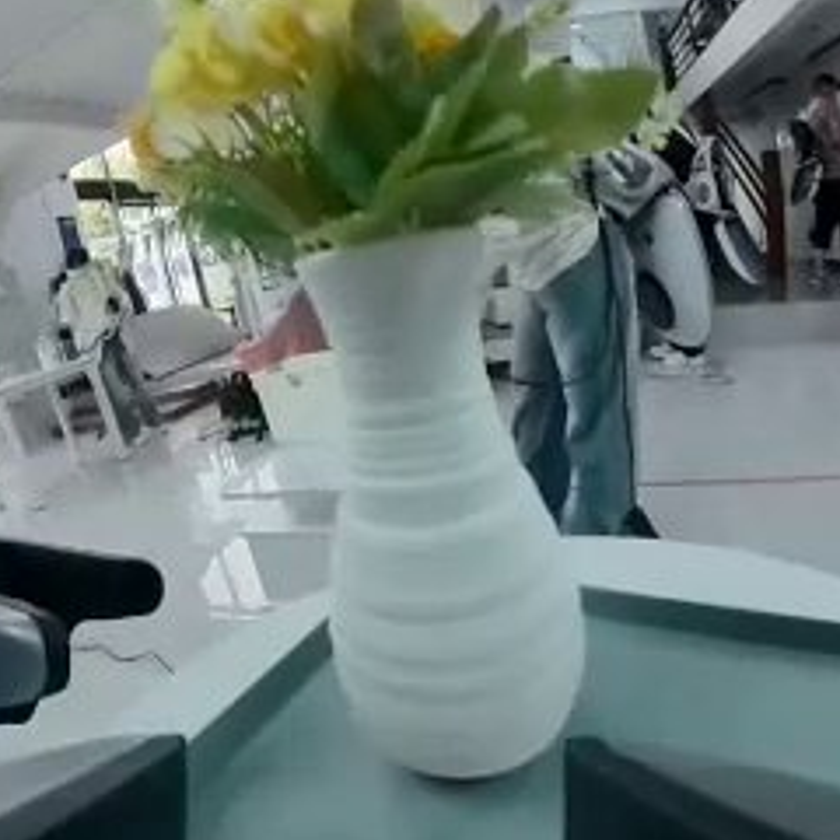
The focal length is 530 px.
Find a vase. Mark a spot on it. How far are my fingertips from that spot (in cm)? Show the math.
Where the fingertips would meet: pixel (330, 729), depth ≈ 10.7 cm
Vase: pixel (460, 631), depth ≈ 17.3 cm
Forward = object depth − fingertip depth = 17.3 − 10.7 = 6.6 cm
Right of the fingertips ≈ 4.0 cm
Down from the fingertips ≈ -0.2 cm
Distance = √(forward² + right² + down²) = √(6.6² + 4.0² + (-0.2)²) = 7.7 cm
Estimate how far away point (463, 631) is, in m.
0.173
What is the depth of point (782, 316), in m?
3.114
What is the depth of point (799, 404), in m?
2.118
